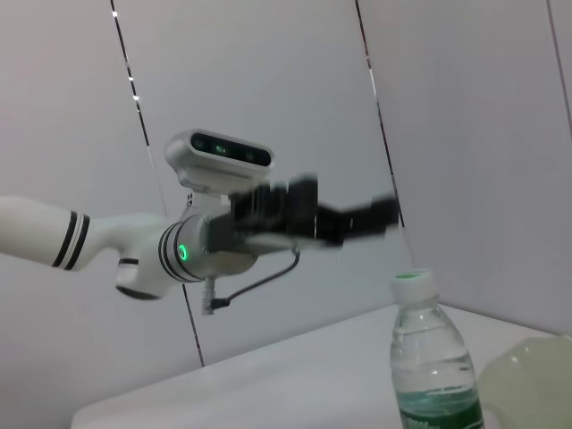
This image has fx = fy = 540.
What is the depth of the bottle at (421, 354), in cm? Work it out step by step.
Real size ~ 5.4 cm
Edge pixels: (390, 360), (464, 347)
Size in the image = sqrt((464 - 390)**2 + (360 - 347)**2) = 75 px
Distance from the camera = focal length * real size / size in the image = 540 * 5.4 / 75 = 38.9 cm
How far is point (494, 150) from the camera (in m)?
0.701
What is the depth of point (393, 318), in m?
0.903
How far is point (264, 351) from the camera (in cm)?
88.4
